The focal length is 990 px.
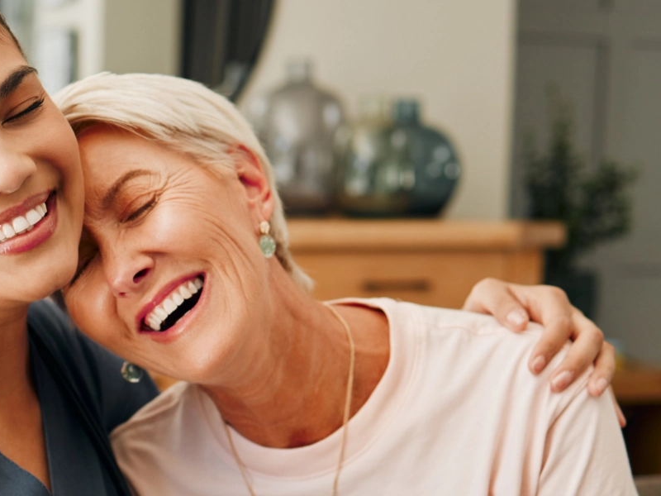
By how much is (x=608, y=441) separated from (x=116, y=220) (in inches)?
23.5

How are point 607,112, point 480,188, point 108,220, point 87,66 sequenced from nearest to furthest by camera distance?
1. point 108,220
2. point 87,66
3. point 480,188
4. point 607,112

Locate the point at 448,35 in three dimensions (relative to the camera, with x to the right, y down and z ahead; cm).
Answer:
(36, -66, 321)

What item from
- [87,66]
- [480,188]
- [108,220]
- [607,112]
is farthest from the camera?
[607,112]

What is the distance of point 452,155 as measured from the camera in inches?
115

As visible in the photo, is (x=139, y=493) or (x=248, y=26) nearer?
(x=139, y=493)

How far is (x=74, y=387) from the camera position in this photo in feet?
4.04

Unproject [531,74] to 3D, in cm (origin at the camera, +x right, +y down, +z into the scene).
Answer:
(74, -65, 393)

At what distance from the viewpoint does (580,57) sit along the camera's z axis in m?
3.99

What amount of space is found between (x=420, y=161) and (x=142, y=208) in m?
1.84

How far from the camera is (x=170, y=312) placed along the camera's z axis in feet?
3.59

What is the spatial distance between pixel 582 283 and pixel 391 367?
8.22 feet

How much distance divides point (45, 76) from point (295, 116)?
73 centimetres

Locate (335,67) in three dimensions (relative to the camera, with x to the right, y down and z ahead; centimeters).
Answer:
(1, -55, 310)

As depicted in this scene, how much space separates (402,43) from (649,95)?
4.61 feet

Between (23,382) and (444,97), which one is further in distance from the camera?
(444,97)

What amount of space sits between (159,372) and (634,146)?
3.40m

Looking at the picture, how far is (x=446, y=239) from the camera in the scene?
265 cm

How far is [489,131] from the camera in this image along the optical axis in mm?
3307

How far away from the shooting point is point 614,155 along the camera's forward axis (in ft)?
13.6

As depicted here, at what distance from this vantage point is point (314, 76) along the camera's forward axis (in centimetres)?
306

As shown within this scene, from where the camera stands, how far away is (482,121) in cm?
329

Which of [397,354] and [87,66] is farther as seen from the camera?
[87,66]
